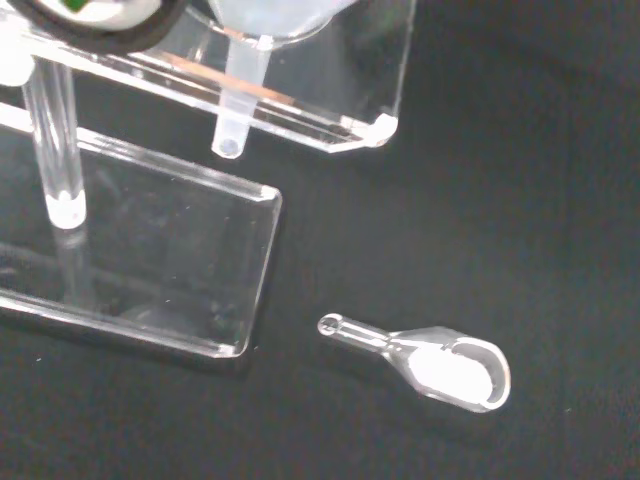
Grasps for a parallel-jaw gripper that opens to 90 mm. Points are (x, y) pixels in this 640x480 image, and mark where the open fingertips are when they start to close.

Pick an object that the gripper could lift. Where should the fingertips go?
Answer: [[440, 399], [454, 319]]

